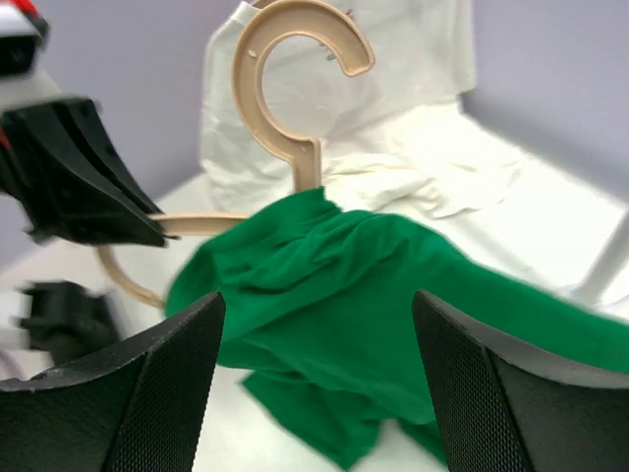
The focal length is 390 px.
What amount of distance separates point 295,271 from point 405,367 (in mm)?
96

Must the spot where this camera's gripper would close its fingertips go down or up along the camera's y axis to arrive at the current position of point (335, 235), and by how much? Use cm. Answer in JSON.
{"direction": "up", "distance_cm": 2.1}

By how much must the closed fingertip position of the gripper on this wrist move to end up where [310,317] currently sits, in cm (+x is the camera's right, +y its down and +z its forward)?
(-0.6, 2.8, 8.6)

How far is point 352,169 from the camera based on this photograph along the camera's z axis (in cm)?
67.4

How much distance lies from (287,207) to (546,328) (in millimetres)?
157

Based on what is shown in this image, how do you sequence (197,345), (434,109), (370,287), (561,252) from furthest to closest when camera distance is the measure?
1. (434,109)
2. (561,252)
3. (370,287)
4. (197,345)

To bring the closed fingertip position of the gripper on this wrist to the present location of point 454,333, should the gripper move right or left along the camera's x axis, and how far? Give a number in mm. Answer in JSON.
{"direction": "right", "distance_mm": 37}

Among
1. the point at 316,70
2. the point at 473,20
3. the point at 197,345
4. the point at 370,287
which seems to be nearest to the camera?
the point at 197,345

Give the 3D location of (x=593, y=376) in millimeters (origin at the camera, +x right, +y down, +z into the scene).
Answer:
(47, 23, 67)

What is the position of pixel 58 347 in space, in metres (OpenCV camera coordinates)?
(-0.343, 0.137, 0.496)

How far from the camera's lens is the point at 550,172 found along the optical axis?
2.036 ft

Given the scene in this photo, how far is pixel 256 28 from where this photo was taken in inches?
7.23

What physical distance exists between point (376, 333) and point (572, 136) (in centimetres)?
57.8

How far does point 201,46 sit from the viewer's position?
686 millimetres

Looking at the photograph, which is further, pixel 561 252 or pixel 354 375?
pixel 561 252

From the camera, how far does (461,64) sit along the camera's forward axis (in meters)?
0.686

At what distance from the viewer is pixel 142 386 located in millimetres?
82

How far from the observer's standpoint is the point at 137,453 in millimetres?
80

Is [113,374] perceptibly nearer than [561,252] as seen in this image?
Yes

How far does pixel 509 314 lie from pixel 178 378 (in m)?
0.178

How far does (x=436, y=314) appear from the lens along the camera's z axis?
4.67 inches

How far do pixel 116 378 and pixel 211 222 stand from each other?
19.3 centimetres

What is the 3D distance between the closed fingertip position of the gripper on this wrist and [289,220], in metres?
0.081

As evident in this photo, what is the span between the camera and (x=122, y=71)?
638 mm

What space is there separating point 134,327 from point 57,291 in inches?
5.56

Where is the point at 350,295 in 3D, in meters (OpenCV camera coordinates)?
(0.016, 0.031, 0.226)

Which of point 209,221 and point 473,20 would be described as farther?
point 473,20
